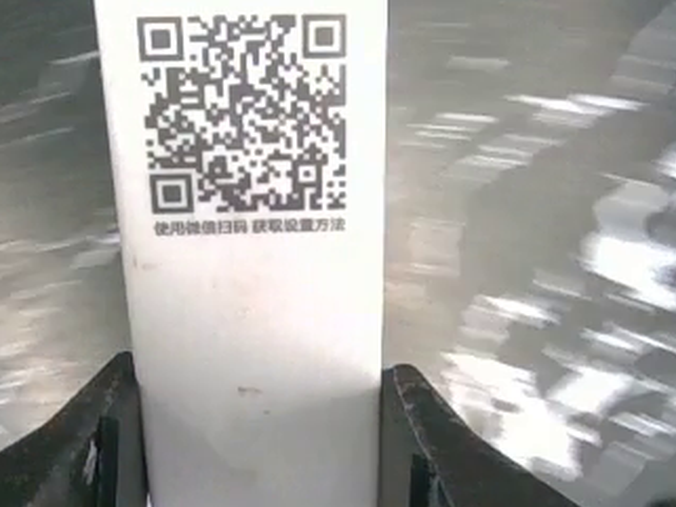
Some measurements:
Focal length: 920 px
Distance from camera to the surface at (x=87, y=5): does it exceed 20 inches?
no
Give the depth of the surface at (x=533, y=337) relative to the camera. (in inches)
~10 inches
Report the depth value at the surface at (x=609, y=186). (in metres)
~0.24 metres
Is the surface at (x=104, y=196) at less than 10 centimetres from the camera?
no
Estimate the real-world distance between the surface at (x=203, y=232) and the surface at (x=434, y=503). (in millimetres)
~47 millimetres
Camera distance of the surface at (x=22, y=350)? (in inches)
~9 inches
